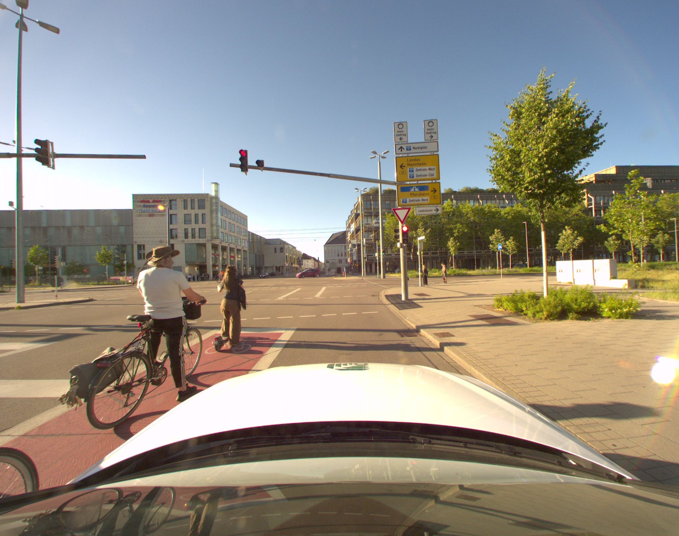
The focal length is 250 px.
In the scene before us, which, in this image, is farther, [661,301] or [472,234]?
[472,234]

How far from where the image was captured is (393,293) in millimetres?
13912

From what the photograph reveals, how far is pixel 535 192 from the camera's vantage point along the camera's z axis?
23.7 feet

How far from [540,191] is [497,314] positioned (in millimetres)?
3597

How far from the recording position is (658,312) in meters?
6.09

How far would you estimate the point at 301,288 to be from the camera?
1963cm

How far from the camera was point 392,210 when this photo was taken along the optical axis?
446 inches

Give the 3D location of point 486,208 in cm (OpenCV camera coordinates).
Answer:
(3189, -1280, 5691)

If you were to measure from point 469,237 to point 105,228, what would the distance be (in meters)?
83.8

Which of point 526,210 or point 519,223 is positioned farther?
point 519,223

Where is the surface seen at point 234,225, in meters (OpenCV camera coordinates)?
(-33.32, -12.36, 77.15)

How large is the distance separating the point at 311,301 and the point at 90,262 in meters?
75.2

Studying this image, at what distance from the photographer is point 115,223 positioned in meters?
60.1

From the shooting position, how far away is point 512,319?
634cm

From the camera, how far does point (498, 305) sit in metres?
8.03

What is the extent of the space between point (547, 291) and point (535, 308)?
143 cm

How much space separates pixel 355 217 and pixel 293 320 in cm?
6180

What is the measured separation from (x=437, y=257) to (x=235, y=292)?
223 feet

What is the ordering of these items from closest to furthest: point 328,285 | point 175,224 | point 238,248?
1. point 328,285
2. point 175,224
3. point 238,248

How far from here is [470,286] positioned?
52.7 feet

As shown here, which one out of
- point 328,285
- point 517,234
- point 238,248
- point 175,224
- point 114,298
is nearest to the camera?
point 114,298

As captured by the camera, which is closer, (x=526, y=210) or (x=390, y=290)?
(x=526, y=210)

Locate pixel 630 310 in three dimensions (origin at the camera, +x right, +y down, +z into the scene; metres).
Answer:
(6.44, 0.99, 5.71)
